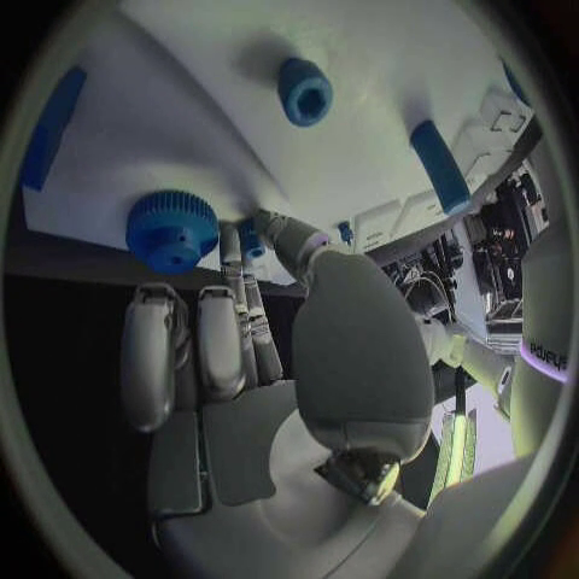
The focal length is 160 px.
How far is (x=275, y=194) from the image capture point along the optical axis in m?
0.10

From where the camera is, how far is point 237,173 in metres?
0.08

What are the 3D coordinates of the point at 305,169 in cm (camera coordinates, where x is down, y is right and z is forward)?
(-5.2, 1.1, 7.9)

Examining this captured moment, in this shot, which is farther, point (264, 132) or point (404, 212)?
point (404, 212)

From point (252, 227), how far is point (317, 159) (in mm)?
67

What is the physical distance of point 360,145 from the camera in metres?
0.06

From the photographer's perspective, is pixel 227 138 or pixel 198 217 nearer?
pixel 227 138

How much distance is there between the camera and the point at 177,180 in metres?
0.07

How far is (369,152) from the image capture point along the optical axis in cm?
6.8

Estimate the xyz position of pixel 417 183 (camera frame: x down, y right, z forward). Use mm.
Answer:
(-80, 126, 111)

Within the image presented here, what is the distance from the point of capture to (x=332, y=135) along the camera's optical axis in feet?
0.19

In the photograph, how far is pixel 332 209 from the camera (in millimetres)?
132

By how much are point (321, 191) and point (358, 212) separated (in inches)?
2.65

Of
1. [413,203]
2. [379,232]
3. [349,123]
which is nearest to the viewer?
[349,123]

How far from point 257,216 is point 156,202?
0.07 meters

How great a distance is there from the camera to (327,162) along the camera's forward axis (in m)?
0.07

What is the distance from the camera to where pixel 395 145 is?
0.204ft

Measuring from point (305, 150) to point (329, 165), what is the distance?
1.9 cm

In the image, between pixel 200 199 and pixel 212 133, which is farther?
pixel 200 199

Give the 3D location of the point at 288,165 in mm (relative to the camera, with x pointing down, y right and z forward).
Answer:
(-50, 2, 74)

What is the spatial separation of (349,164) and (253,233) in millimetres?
78

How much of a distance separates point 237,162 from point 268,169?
16mm

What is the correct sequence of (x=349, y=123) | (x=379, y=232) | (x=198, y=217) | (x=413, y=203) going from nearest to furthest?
(x=349, y=123)
(x=198, y=217)
(x=413, y=203)
(x=379, y=232)
